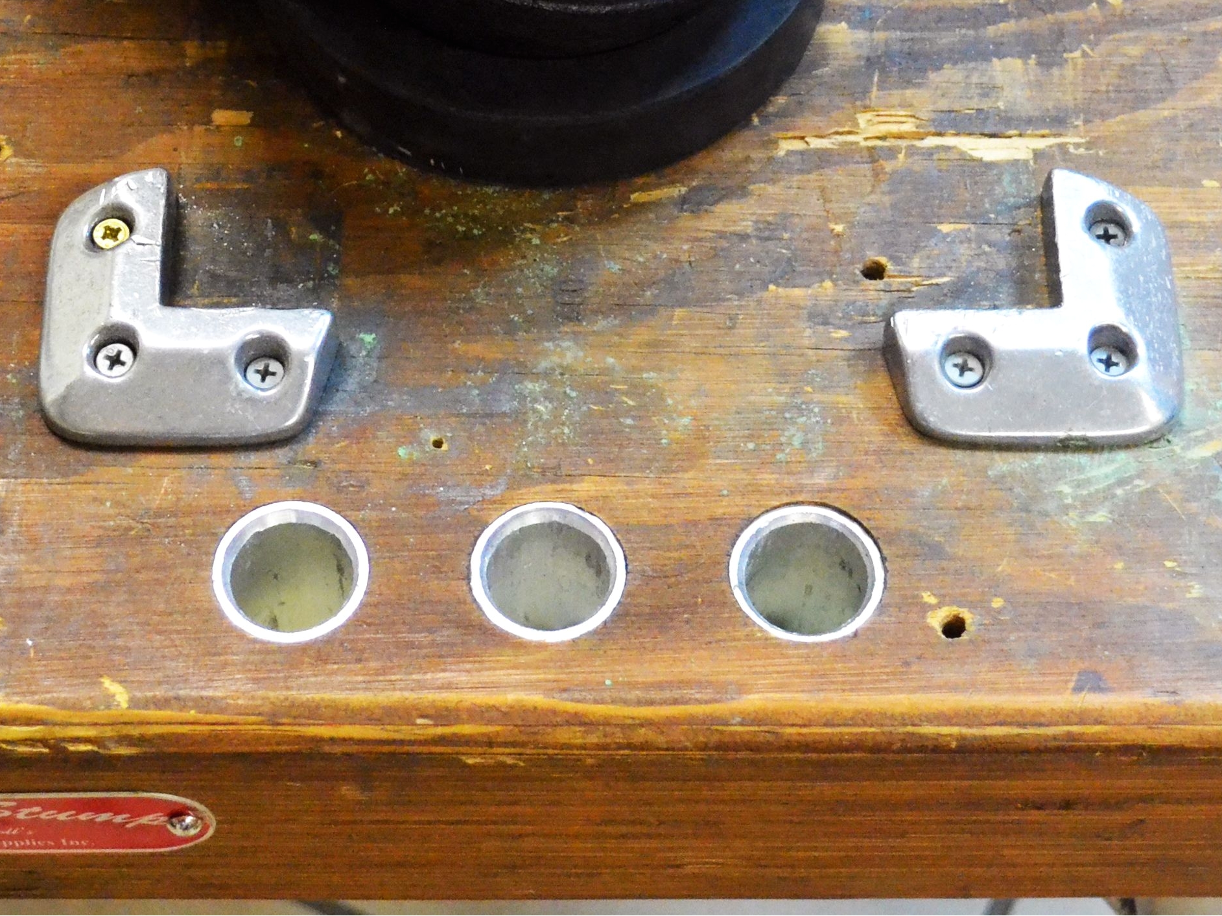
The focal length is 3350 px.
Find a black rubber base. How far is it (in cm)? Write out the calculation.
Pixel: (566, 89)
Opposite edges: (300, 74), (812, 35)
Span in pixels = √((812 - 300)² + (74 - 35)²) = 513 px
True span ≈ 10.2 cm
Depth = focal length × true span / span in pixels = 3350 × 10.2 / 513 = 66.6 cm
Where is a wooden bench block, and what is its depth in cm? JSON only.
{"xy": [553, 360], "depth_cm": 65.7}
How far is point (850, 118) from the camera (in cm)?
68.5
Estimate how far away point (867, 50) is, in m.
0.69
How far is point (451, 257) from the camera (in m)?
0.67
